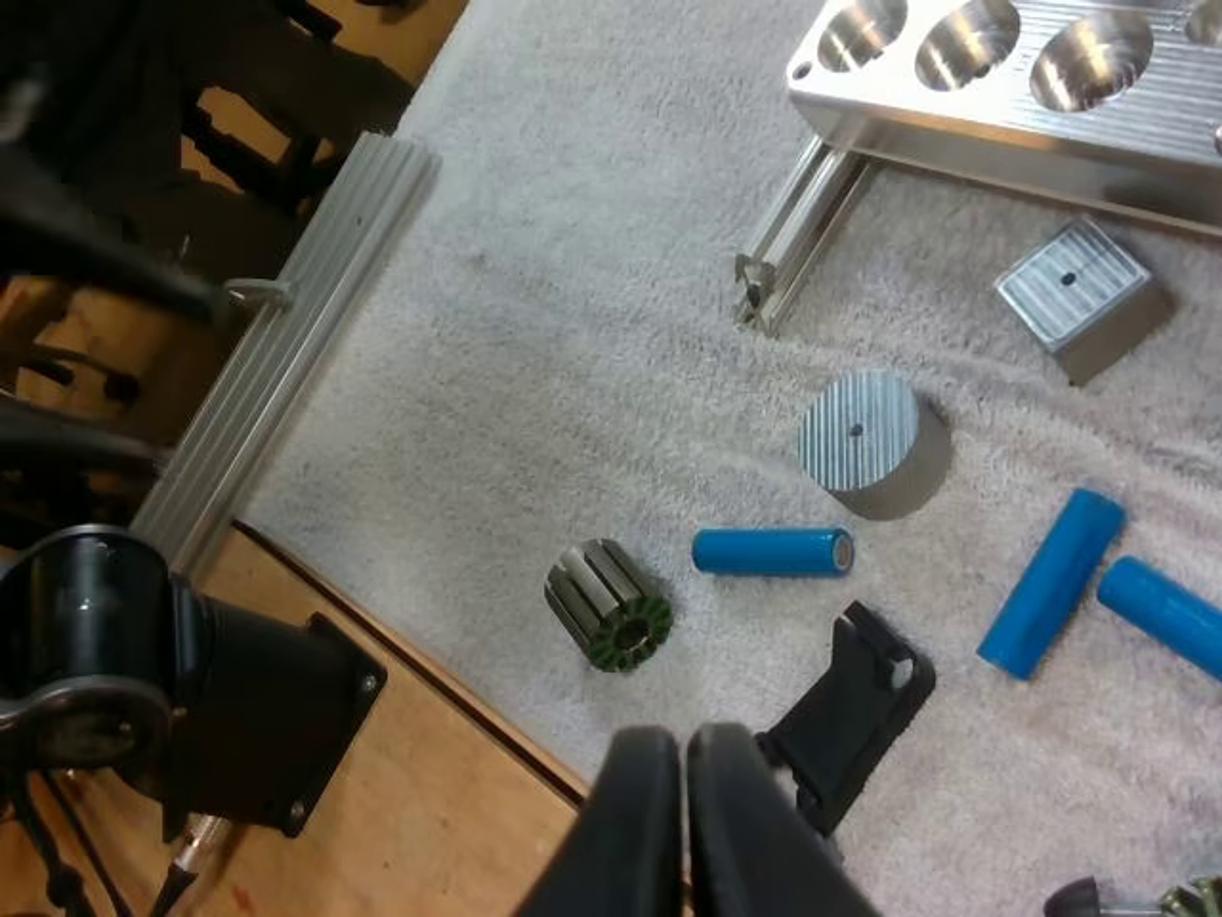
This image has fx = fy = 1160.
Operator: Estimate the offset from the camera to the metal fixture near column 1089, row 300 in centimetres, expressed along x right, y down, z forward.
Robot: (15.5, -5.9, 39.3)
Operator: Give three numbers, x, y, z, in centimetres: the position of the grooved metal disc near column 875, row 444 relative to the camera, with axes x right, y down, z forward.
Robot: (9.1, -1.2, 42.4)
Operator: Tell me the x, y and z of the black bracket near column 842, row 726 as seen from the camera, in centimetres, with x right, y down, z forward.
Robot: (7.5, 8.7, 40.5)
